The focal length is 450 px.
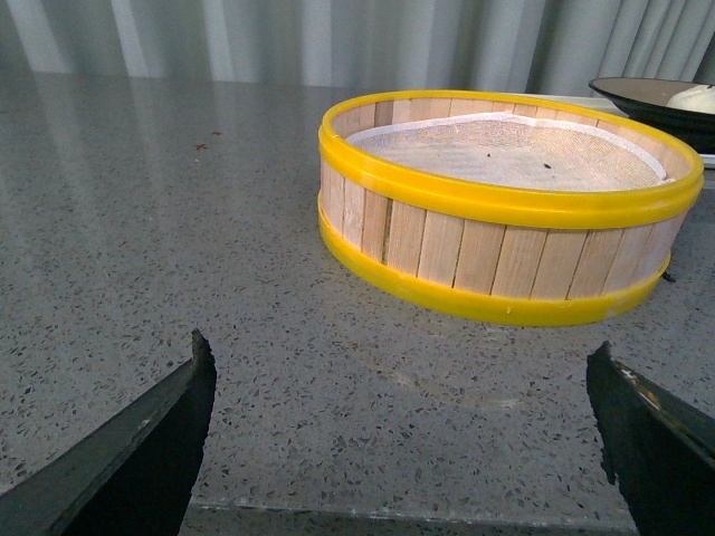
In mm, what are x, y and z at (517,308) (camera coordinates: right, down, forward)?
(76, 16, 210)

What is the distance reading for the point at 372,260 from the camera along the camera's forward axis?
0.766 feet

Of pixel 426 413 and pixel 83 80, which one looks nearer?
pixel 426 413

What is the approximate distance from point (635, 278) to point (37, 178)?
0.421 metres

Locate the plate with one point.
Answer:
(642, 94)

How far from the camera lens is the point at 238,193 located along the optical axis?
0.340 m

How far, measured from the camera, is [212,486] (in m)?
0.141

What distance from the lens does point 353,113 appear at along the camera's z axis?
0.317 metres

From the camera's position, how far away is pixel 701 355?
204mm

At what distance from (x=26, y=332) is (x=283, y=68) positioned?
0.640 m

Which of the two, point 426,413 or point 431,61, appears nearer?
point 426,413

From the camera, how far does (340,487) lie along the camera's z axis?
142 mm

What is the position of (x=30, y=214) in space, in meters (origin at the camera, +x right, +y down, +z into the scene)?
(-0.219, -0.040, 0.297)

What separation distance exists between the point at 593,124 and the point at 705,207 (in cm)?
12.3

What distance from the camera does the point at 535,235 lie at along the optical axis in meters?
0.191

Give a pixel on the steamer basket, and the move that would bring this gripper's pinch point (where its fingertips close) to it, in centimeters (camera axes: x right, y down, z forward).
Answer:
(503,201), offset (5.2, -5.2, 8.5)

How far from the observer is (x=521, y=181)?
0.308m

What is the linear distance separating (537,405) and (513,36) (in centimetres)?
66.7

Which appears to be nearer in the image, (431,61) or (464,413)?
(464,413)
